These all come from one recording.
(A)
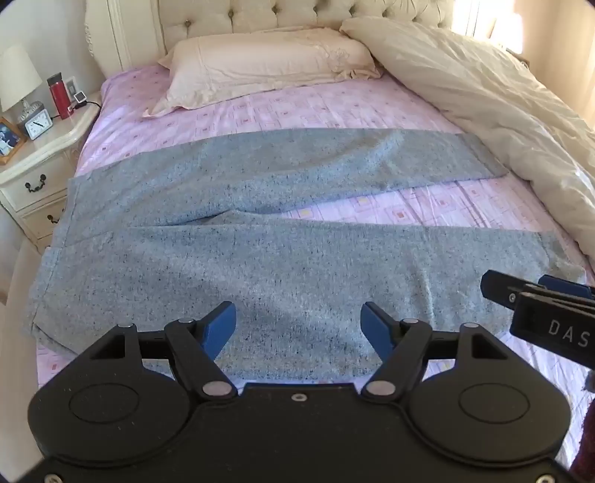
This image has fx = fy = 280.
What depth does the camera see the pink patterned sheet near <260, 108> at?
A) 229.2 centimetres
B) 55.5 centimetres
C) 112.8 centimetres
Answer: B
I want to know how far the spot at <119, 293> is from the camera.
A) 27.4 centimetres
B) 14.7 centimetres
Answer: A
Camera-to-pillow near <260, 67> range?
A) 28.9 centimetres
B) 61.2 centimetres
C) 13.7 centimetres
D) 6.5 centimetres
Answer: B
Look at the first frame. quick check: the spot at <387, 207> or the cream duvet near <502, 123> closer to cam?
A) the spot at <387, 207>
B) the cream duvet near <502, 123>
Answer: A
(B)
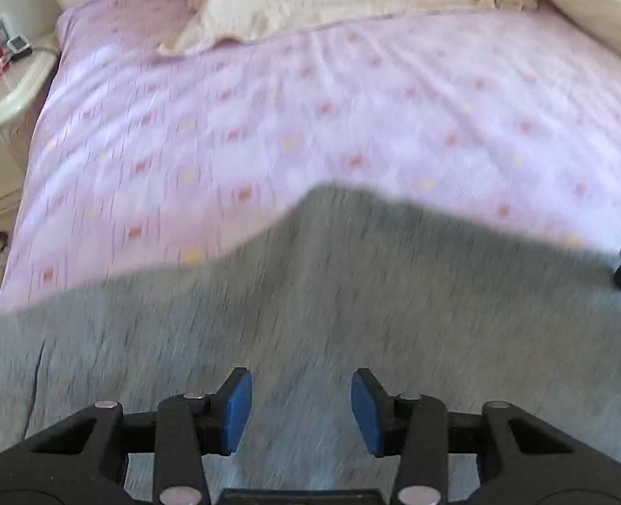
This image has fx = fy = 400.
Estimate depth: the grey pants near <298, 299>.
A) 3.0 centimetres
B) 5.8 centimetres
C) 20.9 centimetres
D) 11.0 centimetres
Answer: C
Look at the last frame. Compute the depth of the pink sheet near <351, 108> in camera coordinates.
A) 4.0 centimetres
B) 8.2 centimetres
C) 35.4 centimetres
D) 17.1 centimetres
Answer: C
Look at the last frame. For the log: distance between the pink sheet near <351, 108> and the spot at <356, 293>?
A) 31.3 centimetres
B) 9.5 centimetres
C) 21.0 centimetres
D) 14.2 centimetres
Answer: C
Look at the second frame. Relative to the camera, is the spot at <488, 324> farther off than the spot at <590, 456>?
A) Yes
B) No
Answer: A
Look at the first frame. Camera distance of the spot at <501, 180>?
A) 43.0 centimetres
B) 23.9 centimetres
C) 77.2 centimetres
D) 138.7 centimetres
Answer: A
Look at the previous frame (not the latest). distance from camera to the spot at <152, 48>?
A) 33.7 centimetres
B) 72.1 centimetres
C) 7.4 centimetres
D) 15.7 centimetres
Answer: B
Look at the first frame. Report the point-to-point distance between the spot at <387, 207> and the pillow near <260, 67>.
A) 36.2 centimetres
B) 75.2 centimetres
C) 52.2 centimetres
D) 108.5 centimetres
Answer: C
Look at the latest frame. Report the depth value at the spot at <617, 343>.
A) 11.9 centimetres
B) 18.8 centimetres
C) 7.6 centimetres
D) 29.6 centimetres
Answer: B
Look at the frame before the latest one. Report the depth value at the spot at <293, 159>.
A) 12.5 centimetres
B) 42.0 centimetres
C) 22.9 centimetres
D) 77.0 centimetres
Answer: B
